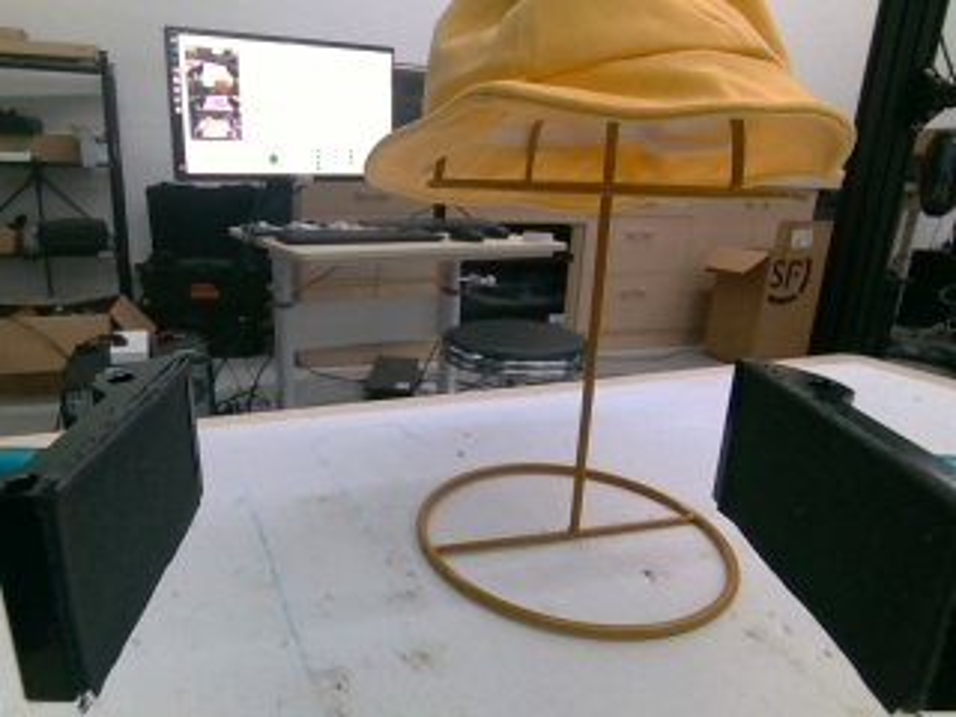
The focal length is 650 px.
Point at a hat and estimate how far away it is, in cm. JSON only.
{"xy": [551, 67], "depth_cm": 22.4}
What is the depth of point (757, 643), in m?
0.264
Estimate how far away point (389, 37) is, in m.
3.083
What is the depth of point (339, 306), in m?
1.989
